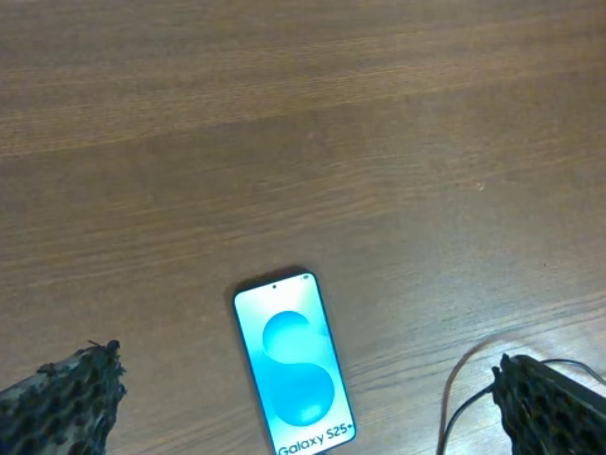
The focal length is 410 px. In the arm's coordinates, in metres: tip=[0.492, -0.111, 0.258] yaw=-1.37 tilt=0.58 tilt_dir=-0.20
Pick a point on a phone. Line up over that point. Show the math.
Phone: at (278, 307)
Going straight down, the gripper lands at: (237, 287)
Offset right in the image ≈ 0.034 m
Offset up in the image ≈ -0.016 m
Image right, in the arm's axes = (cos(yaw), sin(yaw)) = (cos(-1.37), sin(-1.37)) = (0.199, -0.980)
Image up, in the arm's axes = (-sin(yaw), cos(yaw)) = (0.980, 0.199)
Move = offset right × image right + offset up × image up = 0.034 × (0.199, -0.980) + (-0.016) × (0.980, 0.199) = (-0.009, -0.037) m
Target = tip + move = (0.492, -0.111) + (-0.009, -0.037) = (0.483, -0.148) m
Distance to move = √((-0.009)² + (-0.037)²) = 0.038 m
Lined up before the move (within 0.02 m)? 0.038 ≥ 0.02, so no
